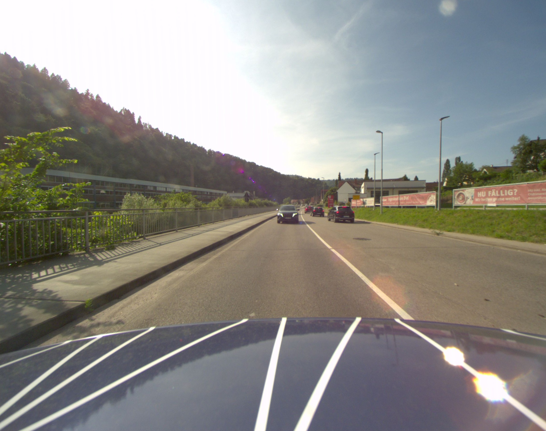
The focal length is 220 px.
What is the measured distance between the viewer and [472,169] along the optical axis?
6979cm

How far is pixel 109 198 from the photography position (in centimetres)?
6564

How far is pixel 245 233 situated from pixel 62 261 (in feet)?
26.2

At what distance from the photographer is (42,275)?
4872mm

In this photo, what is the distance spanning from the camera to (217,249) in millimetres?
8441

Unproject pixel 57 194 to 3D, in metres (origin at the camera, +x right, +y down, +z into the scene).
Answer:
(-6.75, -0.67, 7.29)

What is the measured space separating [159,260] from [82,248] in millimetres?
2378

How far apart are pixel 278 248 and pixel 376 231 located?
13.0 feet

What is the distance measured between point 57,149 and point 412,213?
55.7 feet

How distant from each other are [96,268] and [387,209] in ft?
61.3

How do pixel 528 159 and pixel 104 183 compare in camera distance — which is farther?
pixel 104 183

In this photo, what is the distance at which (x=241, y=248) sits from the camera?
868cm

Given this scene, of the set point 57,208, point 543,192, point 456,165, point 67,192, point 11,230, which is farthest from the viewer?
point 456,165

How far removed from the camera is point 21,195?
5.39m

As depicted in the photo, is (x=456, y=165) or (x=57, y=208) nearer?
(x=57, y=208)

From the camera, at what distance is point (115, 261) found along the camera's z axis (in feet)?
19.9

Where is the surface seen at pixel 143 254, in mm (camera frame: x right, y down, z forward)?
(-3860, 1156, 6873)

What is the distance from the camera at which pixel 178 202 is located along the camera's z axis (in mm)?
50648

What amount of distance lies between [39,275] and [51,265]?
0.83 metres

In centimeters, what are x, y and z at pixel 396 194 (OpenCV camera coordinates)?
(1155, -202, 1977)

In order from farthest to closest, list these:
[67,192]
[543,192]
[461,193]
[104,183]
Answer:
[104,183] > [461,193] > [543,192] > [67,192]

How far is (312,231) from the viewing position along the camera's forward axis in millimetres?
8633

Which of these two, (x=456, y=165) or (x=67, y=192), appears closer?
(x=67, y=192)
